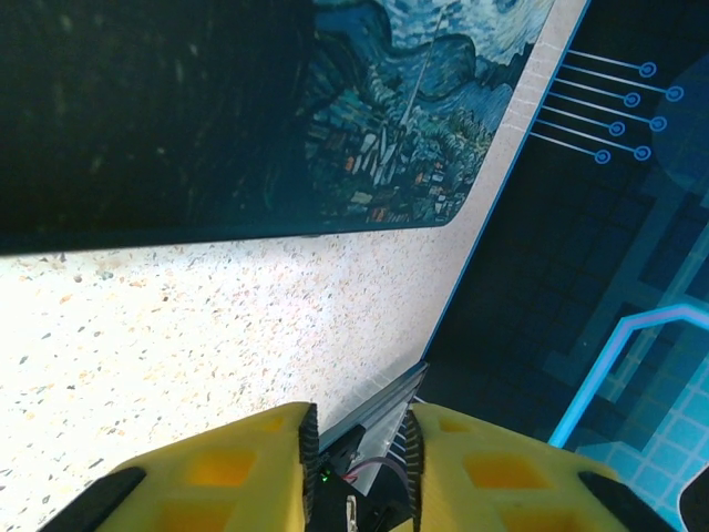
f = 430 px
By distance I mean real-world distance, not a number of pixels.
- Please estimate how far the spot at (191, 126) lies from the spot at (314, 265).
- 19.4 cm
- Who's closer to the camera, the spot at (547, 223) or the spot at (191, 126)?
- the spot at (191, 126)
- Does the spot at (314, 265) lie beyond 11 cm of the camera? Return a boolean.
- true
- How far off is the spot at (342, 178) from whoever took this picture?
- 7.9 cm
